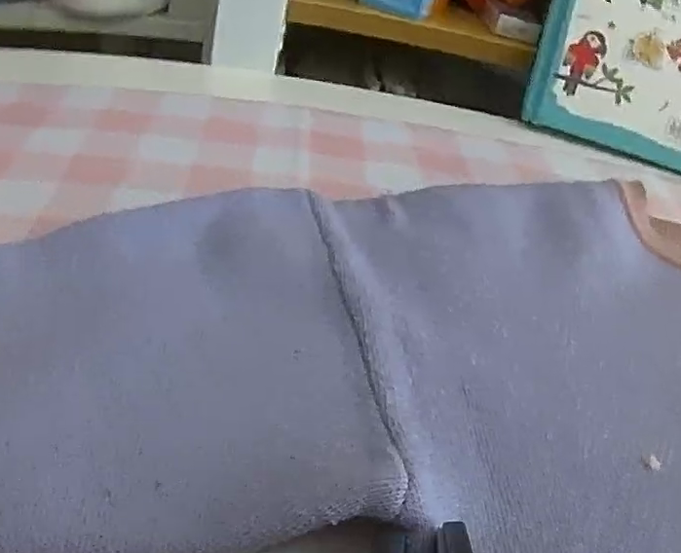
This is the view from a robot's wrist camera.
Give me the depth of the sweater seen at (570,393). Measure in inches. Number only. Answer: 8.5
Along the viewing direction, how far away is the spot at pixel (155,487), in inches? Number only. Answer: 6.3
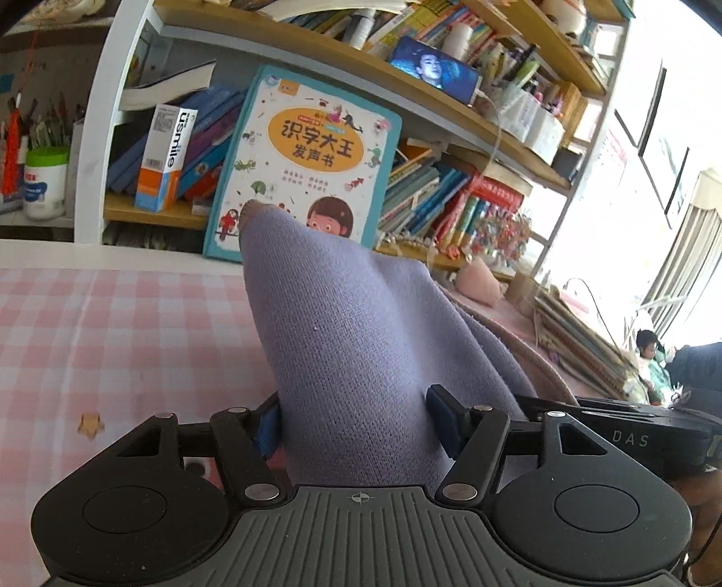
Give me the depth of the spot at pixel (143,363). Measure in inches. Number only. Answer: 9.1
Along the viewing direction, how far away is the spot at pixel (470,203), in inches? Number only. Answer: 27.6
